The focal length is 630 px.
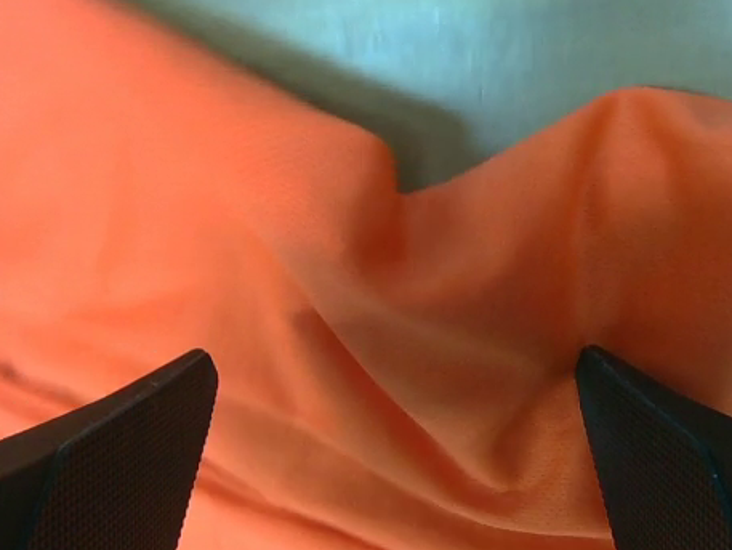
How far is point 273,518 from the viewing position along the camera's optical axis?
18.2 centimetres

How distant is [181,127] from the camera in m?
0.162

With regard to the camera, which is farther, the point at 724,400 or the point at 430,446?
the point at 430,446

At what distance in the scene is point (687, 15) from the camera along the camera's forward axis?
4.56 inches

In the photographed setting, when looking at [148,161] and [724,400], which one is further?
[148,161]

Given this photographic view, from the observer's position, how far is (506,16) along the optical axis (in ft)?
0.425

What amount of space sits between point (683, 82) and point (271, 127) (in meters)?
0.091

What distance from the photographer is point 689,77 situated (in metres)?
0.119

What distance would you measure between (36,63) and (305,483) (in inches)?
5.31

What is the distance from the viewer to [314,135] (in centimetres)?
14.9

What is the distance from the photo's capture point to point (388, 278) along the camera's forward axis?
0.475 ft

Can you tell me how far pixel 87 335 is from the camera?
200 millimetres

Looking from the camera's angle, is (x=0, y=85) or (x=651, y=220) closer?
(x=651, y=220)

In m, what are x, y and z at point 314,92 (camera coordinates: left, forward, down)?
(0.012, 0.153, -0.044)

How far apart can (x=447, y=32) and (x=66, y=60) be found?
10.3cm

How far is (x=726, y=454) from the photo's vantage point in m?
0.080

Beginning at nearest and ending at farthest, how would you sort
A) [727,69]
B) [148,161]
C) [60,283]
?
[727,69], [148,161], [60,283]

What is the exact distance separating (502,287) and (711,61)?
6.1 cm

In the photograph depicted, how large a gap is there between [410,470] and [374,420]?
15 millimetres

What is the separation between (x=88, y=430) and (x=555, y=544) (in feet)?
0.360

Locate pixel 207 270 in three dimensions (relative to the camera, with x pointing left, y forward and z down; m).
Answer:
(0.043, 0.174, -0.001)

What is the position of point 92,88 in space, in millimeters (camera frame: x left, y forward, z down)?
(72, 171, -49)

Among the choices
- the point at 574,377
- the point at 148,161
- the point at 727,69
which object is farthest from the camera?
the point at 148,161
